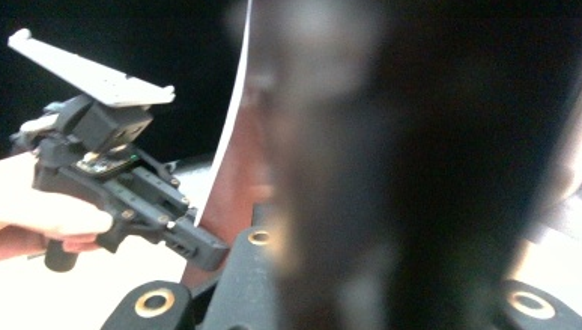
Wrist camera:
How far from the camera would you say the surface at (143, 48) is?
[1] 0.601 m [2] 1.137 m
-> [2] 1.137 m
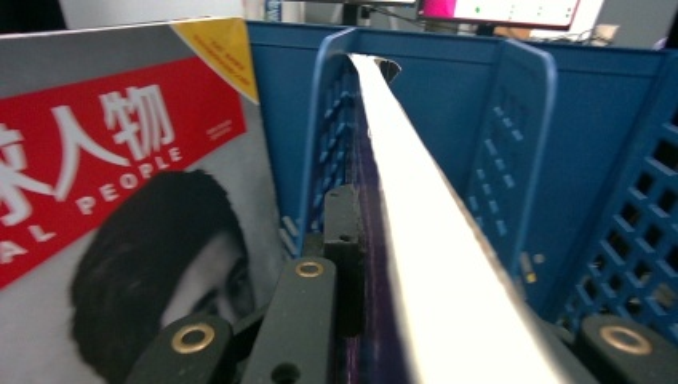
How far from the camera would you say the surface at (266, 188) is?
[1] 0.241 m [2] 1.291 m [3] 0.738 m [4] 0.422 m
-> [1] 0.241 m
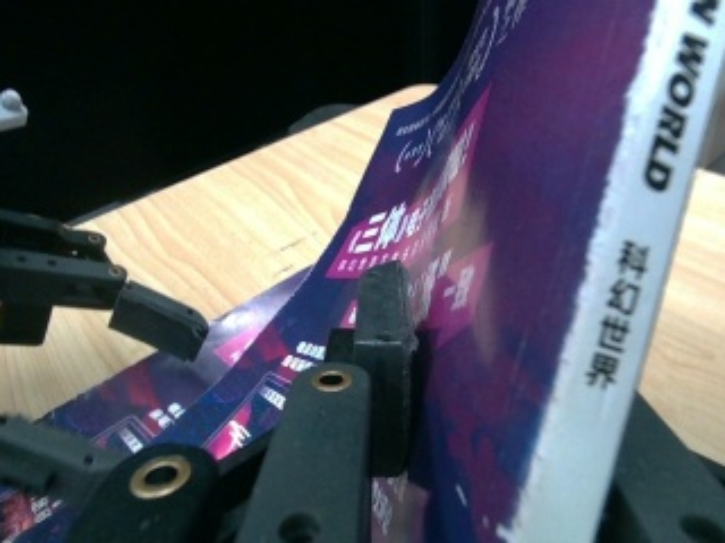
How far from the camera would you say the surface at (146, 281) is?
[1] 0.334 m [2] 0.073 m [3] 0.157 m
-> [1] 0.334 m
